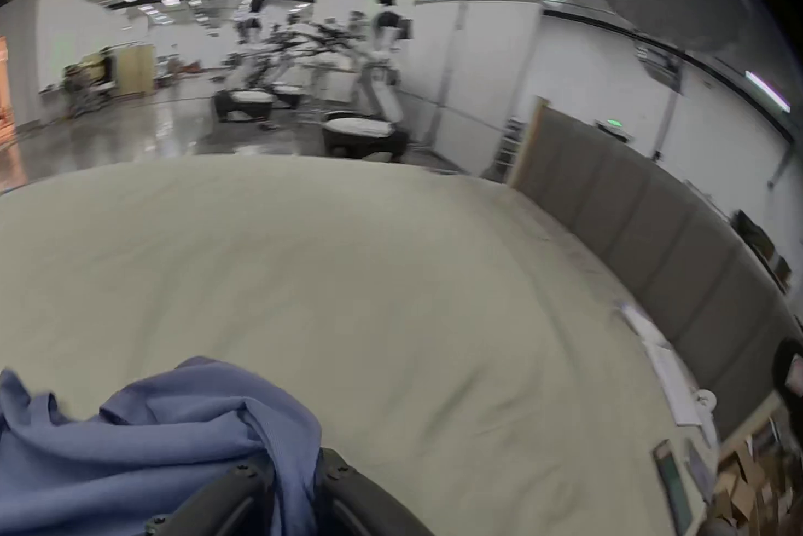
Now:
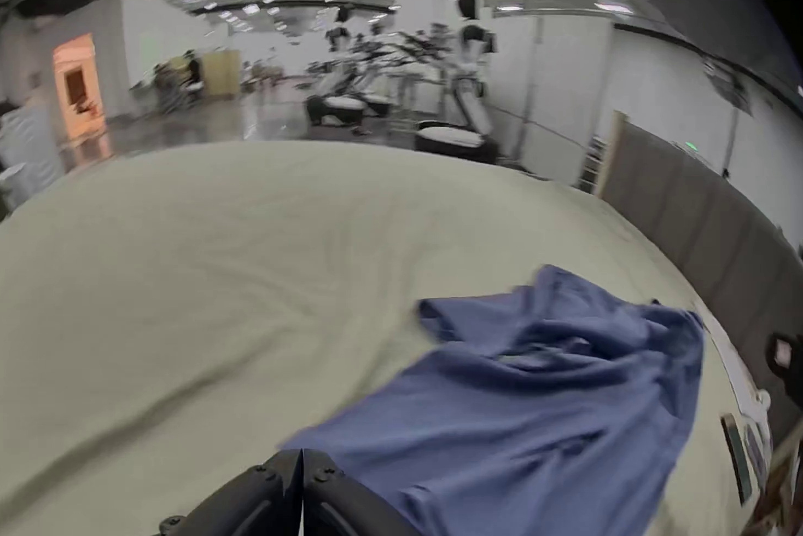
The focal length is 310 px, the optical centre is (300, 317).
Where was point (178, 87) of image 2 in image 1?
[88, 88]
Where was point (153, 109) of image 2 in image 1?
[62, 114]
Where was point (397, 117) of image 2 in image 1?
[307, 108]
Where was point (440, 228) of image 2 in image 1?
[279, 278]
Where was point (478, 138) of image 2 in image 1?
[388, 127]
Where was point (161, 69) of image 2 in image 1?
[71, 70]
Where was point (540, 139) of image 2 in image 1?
[454, 124]
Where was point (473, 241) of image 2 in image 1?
[320, 292]
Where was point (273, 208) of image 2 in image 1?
[90, 276]
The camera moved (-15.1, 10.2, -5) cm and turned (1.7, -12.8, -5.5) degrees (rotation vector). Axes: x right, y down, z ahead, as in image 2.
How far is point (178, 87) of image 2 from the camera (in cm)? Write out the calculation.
Match in image 1: (88, 88)
Lens distortion: too large to triangulate
Estimated depth: about 494.6 cm
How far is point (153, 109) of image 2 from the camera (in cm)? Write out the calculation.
Match in image 1: (62, 114)
Lens distortion: too large to triangulate
Estimated depth: about 517.1 cm
